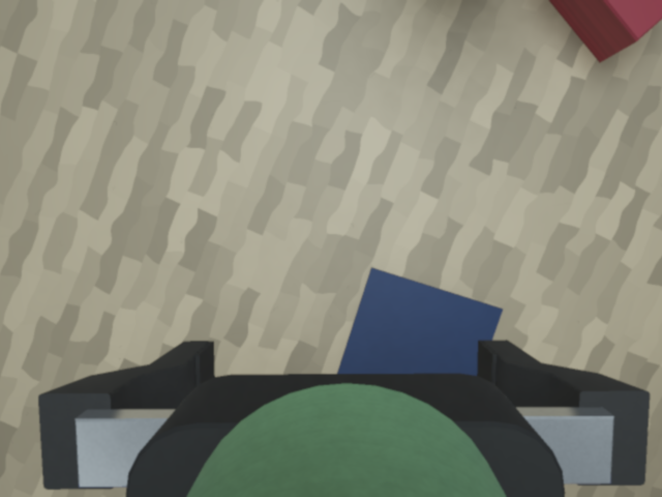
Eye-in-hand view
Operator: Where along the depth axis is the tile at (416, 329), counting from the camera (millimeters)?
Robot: 277 mm
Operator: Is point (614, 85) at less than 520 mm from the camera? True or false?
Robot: true
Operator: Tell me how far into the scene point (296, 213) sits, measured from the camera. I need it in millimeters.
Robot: 276 mm
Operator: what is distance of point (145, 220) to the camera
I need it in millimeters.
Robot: 280 mm
